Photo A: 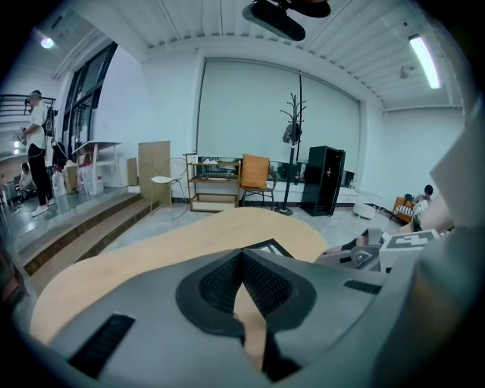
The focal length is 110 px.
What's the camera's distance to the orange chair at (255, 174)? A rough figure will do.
156 cm
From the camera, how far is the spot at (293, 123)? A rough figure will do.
138 cm
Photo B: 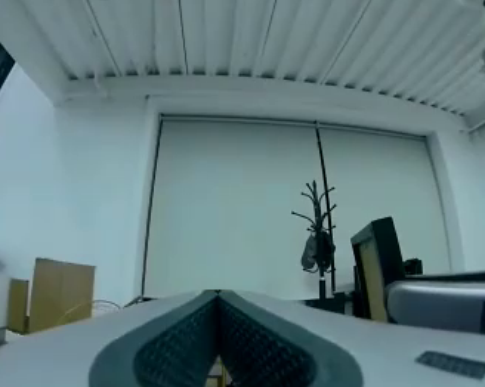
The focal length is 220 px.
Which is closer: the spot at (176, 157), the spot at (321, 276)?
the spot at (321, 276)
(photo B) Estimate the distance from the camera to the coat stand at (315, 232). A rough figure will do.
175 cm
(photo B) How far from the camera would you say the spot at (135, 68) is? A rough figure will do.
196 cm
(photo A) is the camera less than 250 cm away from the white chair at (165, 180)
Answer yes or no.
yes
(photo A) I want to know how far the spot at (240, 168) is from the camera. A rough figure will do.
139 cm
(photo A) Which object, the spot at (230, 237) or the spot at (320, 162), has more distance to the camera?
the spot at (320, 162)
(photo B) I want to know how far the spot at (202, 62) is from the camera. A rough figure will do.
202 cm
